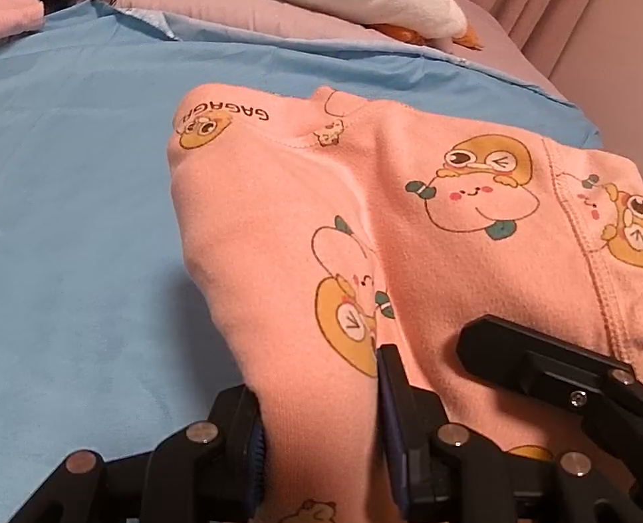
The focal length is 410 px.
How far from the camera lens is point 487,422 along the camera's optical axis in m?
0.106

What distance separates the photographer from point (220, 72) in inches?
19.30

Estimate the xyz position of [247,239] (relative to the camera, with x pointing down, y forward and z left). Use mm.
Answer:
(-6, 107, 20)

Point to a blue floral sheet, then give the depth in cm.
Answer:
(34, 218), 26.9 cm

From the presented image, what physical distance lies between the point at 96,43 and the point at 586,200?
0.590 m

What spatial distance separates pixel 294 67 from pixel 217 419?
54.9 centimetres

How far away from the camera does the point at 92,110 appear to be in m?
0.375

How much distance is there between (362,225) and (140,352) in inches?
7.01

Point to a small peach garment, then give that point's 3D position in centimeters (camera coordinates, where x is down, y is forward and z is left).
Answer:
[466,231], at (-0.9, 12.0, -4.4)

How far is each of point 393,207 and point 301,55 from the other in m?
0.488

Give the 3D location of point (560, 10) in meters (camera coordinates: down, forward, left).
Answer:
(-0.956, 1.156, -0.905)

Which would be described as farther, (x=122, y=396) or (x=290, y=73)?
(x=290, y=73)

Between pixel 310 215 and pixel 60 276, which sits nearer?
pixel 310 215

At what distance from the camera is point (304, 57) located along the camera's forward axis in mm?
536

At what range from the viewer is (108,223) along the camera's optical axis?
0.959ft

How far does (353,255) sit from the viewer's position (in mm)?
119

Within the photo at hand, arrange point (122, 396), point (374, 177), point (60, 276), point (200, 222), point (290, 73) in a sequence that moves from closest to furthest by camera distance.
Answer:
point (200, 222)
point (374, 177)
point (122, 396)
point (60, 276)
point (290, 73)

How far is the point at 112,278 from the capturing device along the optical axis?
263 millimetres

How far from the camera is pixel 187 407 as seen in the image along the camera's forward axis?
0.736ft
